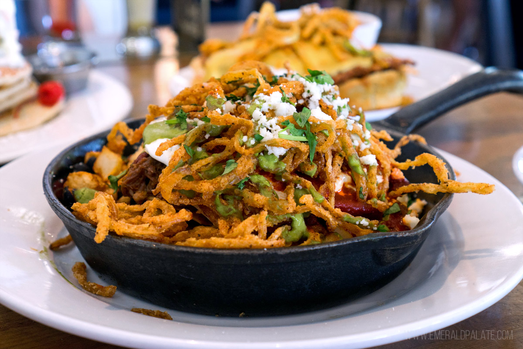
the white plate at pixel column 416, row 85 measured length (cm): 28
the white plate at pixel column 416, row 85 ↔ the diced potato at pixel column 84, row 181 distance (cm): 38
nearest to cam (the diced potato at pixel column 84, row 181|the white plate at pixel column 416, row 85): diced potato
